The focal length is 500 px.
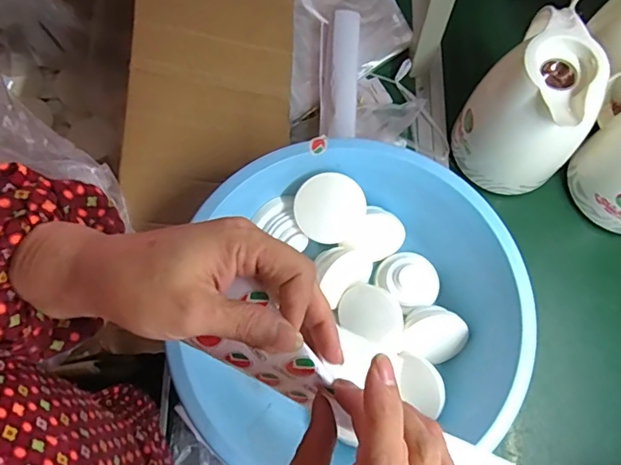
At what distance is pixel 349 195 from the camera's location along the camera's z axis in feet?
1.96

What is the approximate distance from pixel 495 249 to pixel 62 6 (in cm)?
72.5

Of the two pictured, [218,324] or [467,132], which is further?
[467,132]

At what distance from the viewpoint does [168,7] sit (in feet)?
2.22

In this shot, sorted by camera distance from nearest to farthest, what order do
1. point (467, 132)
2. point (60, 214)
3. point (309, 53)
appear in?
point (60, 214), point (467, 132), point (309, 53)

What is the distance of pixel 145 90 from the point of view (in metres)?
0.65

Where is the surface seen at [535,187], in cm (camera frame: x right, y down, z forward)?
(31.2, -6.2, 68.7)

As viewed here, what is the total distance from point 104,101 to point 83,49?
96 mm

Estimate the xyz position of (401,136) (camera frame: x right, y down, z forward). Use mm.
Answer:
(127, -135, 698)

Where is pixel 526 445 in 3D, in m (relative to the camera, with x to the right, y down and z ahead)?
(0.274, 0.270, 0.627)

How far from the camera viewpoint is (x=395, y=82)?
747mm

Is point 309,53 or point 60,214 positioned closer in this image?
point 60,214

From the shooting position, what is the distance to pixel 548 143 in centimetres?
57.8

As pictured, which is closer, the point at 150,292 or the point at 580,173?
the point at 150,292

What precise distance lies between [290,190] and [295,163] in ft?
0.14

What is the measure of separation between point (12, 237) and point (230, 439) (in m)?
0.39

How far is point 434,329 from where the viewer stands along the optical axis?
592 millimetres

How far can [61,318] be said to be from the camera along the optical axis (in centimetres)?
31.9

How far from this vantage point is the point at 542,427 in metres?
0.63

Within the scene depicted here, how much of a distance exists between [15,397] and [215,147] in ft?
1.51

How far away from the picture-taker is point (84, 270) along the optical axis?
0.878ft

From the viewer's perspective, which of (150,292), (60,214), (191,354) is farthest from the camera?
(191,354)

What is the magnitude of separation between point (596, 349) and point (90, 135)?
889mm
